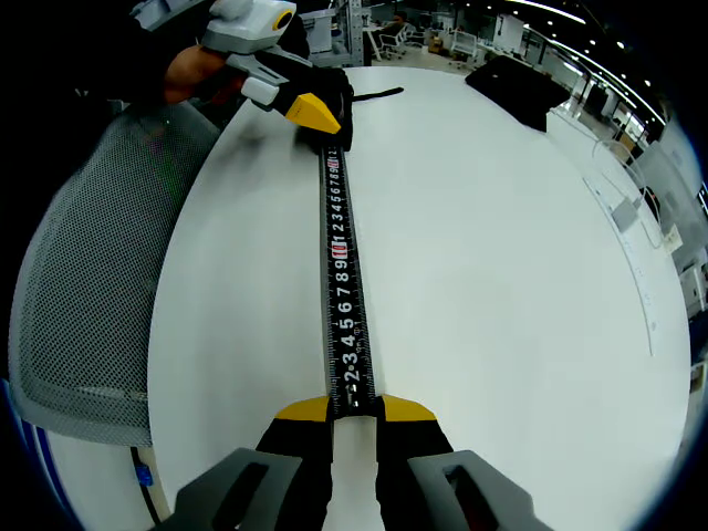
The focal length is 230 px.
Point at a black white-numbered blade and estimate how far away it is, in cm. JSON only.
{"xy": [350, 373], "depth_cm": 11.1}
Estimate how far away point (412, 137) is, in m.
0.226
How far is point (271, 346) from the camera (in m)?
0.141
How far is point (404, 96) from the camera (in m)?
0.281
